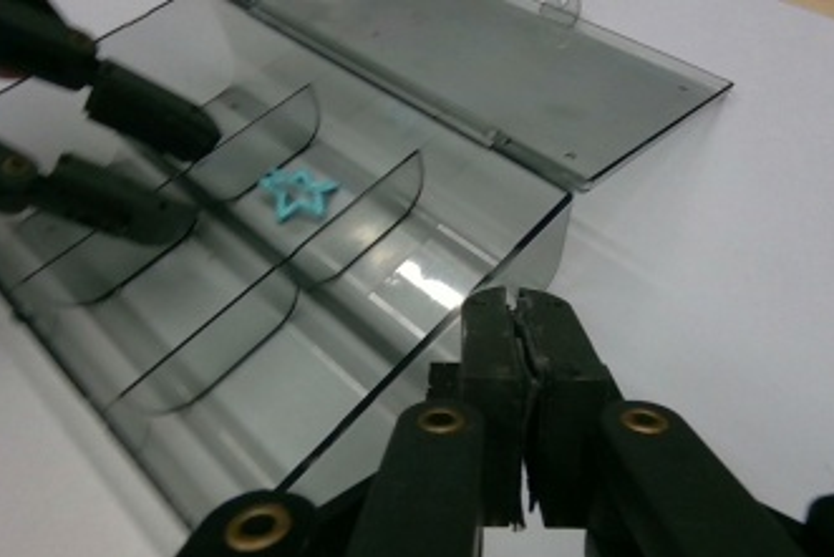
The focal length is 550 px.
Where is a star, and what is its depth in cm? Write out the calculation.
Position in the image: (298, 192)
Edges: (274, 197), (337, 189)
Span in the image = √((337 - 274)² + (197 - 189)²) = 64 px
Actual span ≈ 2.4 cm
Distance = focal length × actual span / span in the image = 550 × 2.4 / 64 = 20.6 cm
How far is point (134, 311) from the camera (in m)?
0.191
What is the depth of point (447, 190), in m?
0.212
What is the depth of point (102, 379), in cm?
17.9
